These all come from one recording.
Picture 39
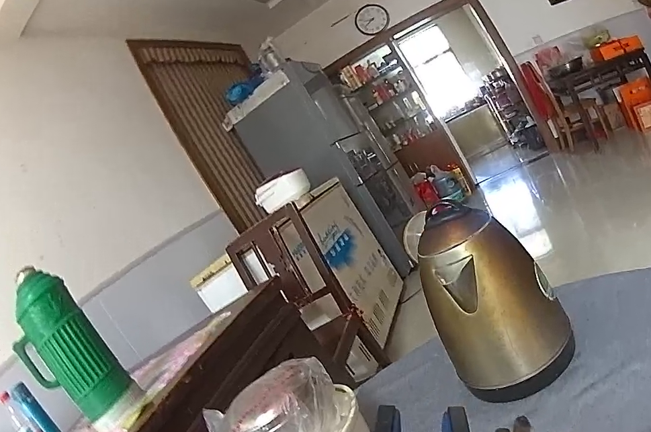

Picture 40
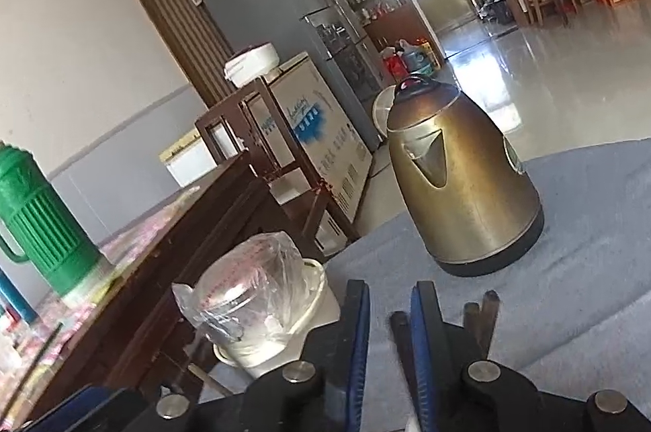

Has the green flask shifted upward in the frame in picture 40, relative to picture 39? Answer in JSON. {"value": "yes"}
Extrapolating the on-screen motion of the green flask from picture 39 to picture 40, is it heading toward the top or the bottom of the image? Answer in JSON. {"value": "the top"}
